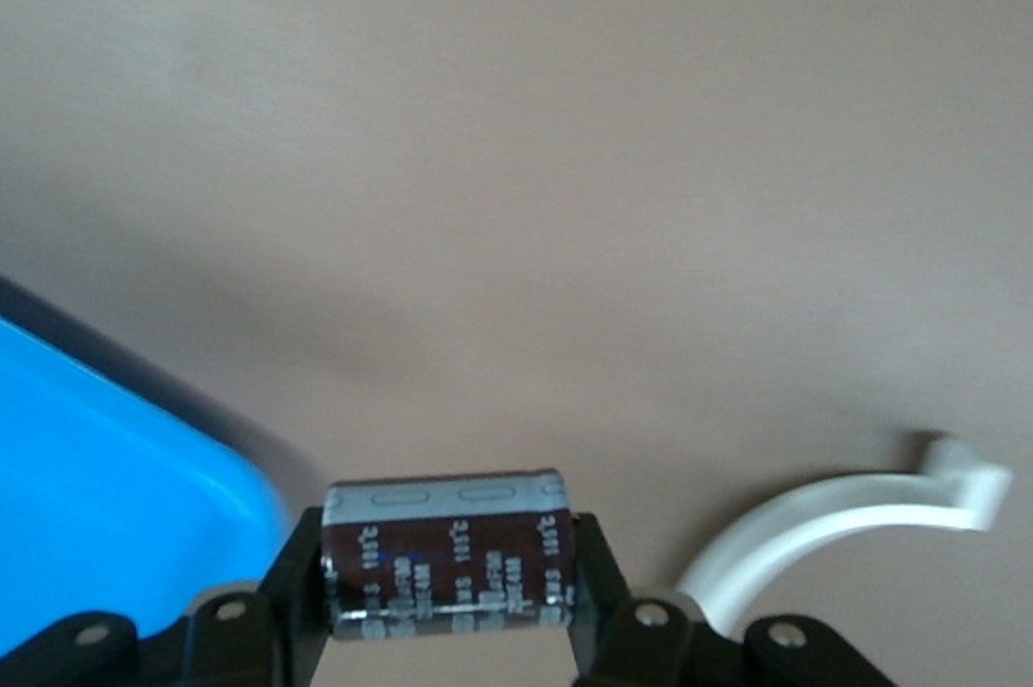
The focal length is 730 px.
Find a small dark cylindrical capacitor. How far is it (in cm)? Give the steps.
Location: (425, 553)
Edges: (321, 562), (572, 548)
Size in pixels = √((572 − 321)² + (562 − 548)²) = 251 px
Physical size ≈ 4.8 cm
Depth = focal length × physical size / size in pixels = 730 × 4.8 / 251 = 14.0 cm
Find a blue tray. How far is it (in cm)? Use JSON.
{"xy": [51, 497], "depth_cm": 28.0}
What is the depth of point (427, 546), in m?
0.139
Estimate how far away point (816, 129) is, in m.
0.260
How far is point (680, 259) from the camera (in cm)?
26.6
